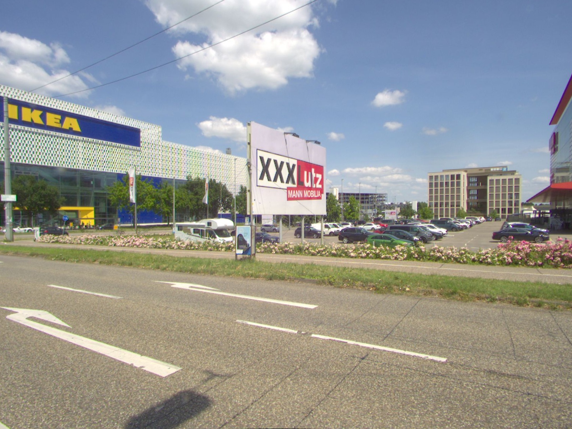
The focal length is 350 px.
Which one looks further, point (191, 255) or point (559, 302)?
point (191, 255)

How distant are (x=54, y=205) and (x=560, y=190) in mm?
87571

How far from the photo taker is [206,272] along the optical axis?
10458 mm

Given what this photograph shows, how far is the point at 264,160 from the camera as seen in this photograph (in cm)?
1731

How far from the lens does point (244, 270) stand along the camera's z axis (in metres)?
9.91

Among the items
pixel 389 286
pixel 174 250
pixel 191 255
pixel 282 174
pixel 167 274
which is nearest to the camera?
pixel 389 286

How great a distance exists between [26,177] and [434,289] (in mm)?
84797

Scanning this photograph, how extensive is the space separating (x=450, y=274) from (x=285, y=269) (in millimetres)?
4323

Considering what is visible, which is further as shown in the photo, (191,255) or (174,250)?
(174,250)

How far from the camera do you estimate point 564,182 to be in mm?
44377

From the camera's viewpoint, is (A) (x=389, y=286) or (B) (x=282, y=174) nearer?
(A) (x=389, y=286)

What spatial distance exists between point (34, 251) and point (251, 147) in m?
11.6

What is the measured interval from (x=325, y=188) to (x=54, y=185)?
74536 mm

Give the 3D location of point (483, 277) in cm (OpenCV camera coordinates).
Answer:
(472, 145, 847)

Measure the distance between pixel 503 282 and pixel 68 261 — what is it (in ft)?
49.4

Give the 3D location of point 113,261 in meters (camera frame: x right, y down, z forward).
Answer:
(-6.44, 1.70, 12.94)

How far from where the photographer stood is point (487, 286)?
728 cm

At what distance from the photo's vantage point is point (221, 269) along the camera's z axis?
10307 millimetres

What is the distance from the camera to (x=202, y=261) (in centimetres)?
1168

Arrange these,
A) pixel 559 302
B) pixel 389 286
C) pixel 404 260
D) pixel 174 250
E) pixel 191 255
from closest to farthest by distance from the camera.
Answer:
pixel 559 302
pixel 389 286
pixel 404 260
pixel 191 255
pixel 174 250

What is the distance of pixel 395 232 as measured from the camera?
34.8 m

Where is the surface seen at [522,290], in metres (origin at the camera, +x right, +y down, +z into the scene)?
(4.64, 1.43, 7.00)

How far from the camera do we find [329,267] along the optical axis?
985 centimetres
